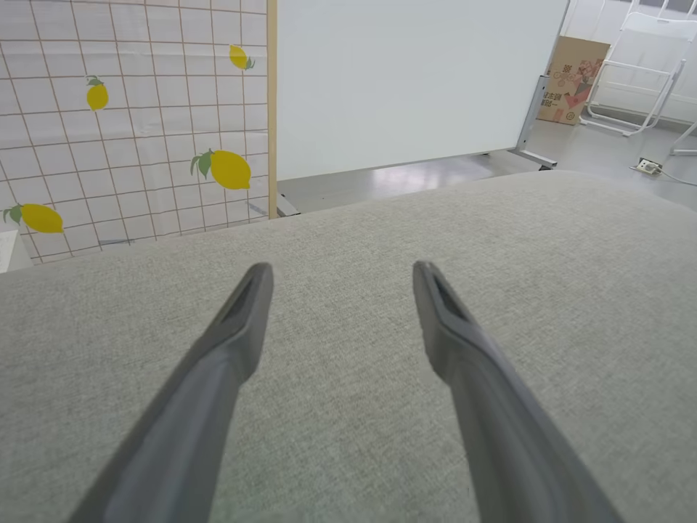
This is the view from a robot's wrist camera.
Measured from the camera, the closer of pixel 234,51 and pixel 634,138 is pixel 234,51.
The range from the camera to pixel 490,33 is 103.2 centimetres.
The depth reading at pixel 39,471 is 10.6 centimetres.
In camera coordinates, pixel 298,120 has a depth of 86.3 centimetres.
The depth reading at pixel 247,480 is 11.4 centimetres.
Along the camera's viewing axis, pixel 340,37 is 80.6 centimetres out.
